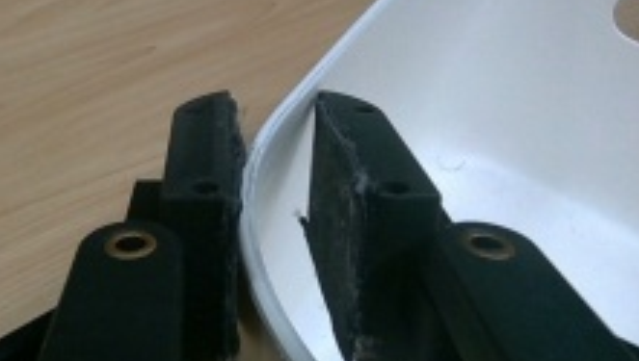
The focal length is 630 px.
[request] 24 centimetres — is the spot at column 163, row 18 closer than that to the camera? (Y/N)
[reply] N
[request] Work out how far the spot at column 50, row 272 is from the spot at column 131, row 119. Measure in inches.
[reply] In the real scene, the spot at column 50, row 272 and the spot at column 131, row 119 are separated by 4 inches, point to point.
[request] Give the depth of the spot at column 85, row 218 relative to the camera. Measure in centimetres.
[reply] The depth of the spot at column 85, row 218 is 25 centimetres.
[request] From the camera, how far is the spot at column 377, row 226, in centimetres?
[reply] In camera coordinates, the spot at column 377, row 226 has a depth of 8 centimetres.
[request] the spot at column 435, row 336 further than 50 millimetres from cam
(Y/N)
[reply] Y
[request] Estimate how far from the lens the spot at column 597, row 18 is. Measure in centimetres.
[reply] From the viewpoint of this photo, the spot at column 597, row 18 is 26 centimetres away.
